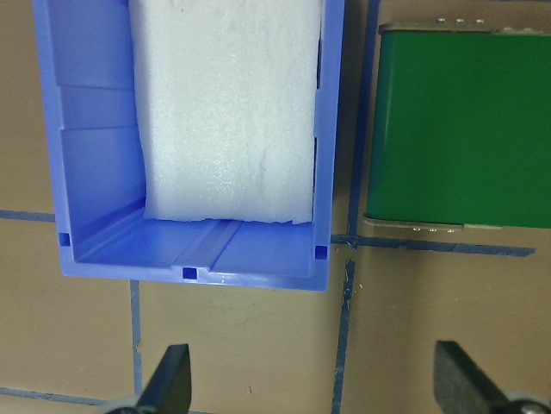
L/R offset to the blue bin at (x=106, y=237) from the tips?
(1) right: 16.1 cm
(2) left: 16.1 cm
2

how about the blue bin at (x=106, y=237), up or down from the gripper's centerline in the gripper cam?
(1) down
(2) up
2

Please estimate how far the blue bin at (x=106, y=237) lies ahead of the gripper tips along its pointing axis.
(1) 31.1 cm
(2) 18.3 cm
2

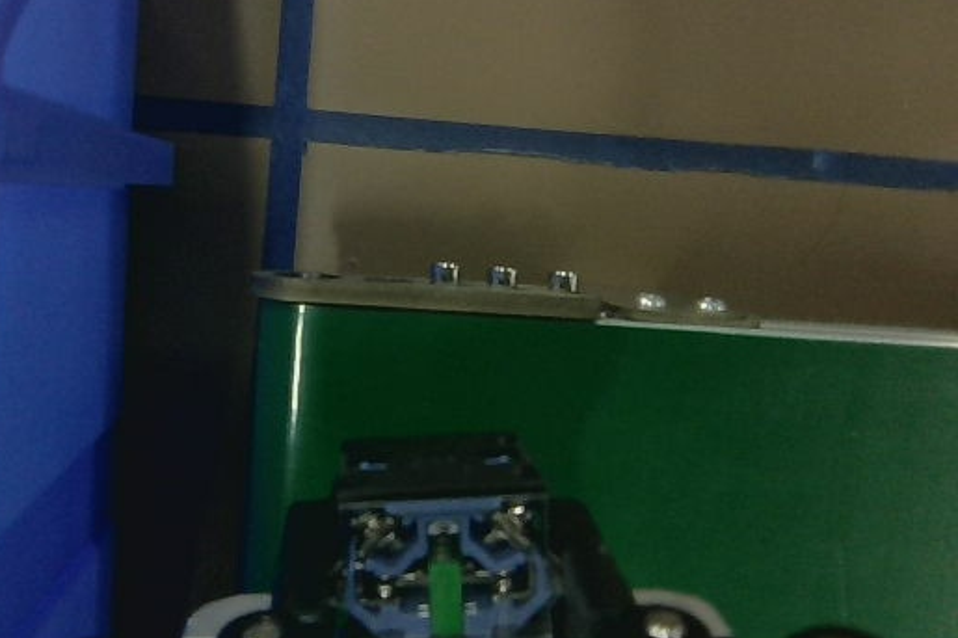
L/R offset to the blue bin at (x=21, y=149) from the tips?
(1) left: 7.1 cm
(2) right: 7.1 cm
1

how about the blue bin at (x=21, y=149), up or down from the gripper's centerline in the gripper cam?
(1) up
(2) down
1

